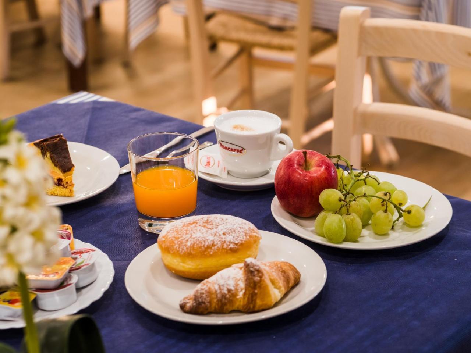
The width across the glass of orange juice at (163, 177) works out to 7.7 centimetres.
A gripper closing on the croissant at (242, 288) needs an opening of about 4.8 centimetres.
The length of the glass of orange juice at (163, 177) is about 11.7 centimetres.
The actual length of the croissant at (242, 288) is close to 11.9 centimetres.
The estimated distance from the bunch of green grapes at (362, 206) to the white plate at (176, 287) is 23.5 centimetres.
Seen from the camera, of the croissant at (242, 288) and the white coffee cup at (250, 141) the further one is the white coffee cup.
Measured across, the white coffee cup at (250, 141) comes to 9.8 centimetres.
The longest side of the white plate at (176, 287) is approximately 20.4 centimetres.
